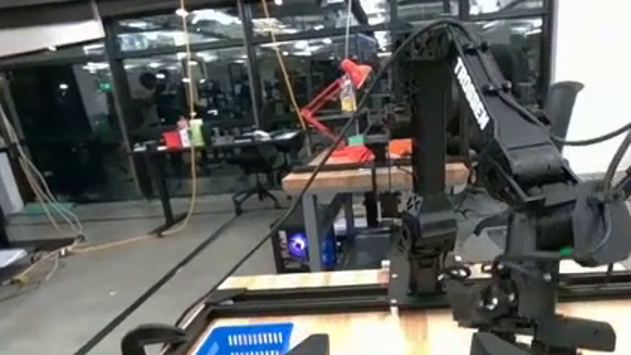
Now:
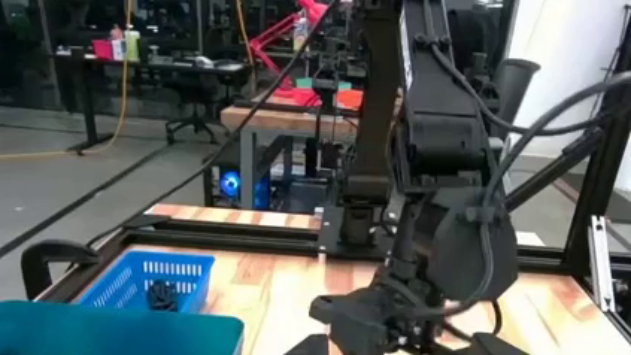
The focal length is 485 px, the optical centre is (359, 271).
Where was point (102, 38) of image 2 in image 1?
[171, 130]
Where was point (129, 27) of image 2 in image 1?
[192, 116]
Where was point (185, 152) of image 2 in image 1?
[253, 220]
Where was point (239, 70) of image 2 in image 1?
[294, 137]
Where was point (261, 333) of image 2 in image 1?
out of view
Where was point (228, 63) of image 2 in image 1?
[283, 132]
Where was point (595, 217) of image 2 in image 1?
out of view
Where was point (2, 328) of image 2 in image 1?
out of view
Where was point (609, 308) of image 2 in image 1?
out of view
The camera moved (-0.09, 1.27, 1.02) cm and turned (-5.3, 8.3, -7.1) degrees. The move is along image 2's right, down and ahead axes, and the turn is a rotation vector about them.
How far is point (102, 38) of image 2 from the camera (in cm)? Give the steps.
Same point in image 1: (171, 130)
Lens distortion: small
Corrected for the turn = (171, 130) rotated by (5.3, -8.3, 7.1) degrees = (101, 38)
Shift in x = 101 − 102 = -1 px, too small to triangulate
Estimated depth ≈ 401.1 cm
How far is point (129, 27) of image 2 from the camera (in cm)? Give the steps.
Same point in image 1: (192, 116)
Lens distortion: small
Corrected for the turn = (192, 116) rotated by (5.3, -8.3, 7.1) degrees = (127, 27)
Shift in x = 127 − 129 = -2 px, too small to triangulate
Estimated depth ≈ 390.6 cm
